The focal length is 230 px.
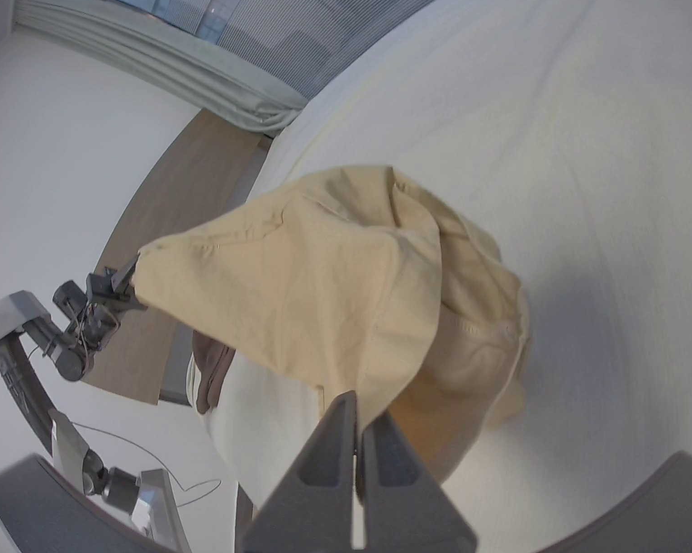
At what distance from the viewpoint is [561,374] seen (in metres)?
0.087

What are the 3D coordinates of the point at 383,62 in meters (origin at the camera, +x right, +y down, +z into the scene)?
(0.091, -0.548, 0.467)

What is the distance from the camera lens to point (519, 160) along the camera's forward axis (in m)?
0.140

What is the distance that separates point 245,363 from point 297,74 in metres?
1.393

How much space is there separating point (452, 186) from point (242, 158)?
1.258 metres

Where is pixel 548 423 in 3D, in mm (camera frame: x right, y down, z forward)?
(100, 74, 82)

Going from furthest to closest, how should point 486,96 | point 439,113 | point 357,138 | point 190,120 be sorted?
point 190,120 → point 357,138 → point 439,113 → point 486,96

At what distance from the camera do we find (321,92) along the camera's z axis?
3.075 feet

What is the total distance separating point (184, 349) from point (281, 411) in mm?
813

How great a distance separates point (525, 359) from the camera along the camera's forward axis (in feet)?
0.346

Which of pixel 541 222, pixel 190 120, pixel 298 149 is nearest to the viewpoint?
pixel 541 222

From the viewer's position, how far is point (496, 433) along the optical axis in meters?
0.100

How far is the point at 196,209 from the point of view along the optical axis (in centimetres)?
94.4

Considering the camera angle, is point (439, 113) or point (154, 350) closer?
point (439, 113)

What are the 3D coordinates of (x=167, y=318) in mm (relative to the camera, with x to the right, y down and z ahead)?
(-711, 169, 801)

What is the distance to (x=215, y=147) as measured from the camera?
103.5cm

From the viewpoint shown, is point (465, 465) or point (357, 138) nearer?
point (465, 465)

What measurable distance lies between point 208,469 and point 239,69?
1.825 m

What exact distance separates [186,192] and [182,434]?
102.8 cm

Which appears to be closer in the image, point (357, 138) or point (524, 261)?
point (524, 261)

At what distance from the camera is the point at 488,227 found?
0.485 ft

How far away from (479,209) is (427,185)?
0.067 metres

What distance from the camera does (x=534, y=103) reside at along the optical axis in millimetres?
136
